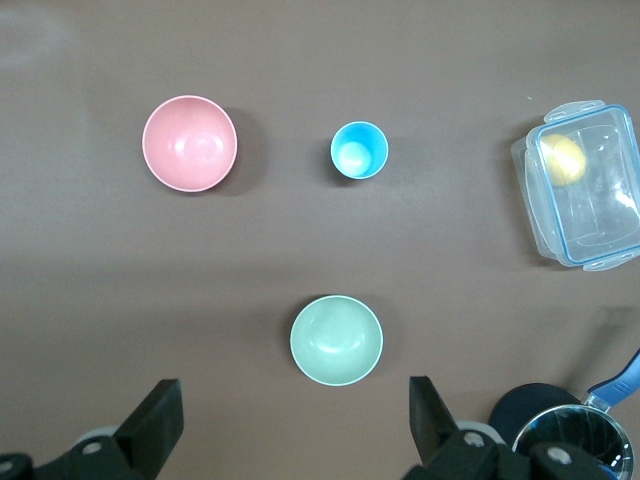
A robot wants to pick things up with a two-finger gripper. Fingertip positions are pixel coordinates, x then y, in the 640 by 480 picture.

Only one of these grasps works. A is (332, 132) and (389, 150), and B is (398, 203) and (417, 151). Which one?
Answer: A

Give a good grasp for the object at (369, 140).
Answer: [[332, 134], [388, 158]]

